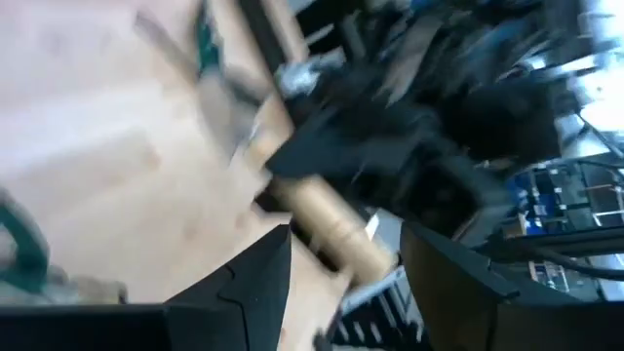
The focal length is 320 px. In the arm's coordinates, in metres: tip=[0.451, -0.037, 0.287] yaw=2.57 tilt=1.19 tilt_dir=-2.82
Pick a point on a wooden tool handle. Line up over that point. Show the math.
Wooden tool handle: at (324, 214)
Spot straight below the gripper: (19, 288)
Offset right in the image ≈ 0.023 m
Offset up in the image ≈ 0.018 m
Image right, in the arm's axes = (cos(yaw), sin(yaw)) = (cos(2.57), sin(2.57)) = (-0.841, 0.541)
Image up, in the arm's axes = (-sin(yaw), cos(yaw)) = (-0.541, -0.841)
Move = offset right × image right + offset up × image up = 0.023 × (-0.841, 0.541) + 0.018 × (-0.541, -0.841) = (-0.029, -0.003) m
Goal = tip + move = (0.451, -0.037) + (-0.029, -0.003) = (0.422, -0.040) m
Distance to move = √((-0.029)² + (-0.003)²) = 0.029 m
Lined up before the move (within 0.02 m)? 0.029 ≥ 0.02, so no
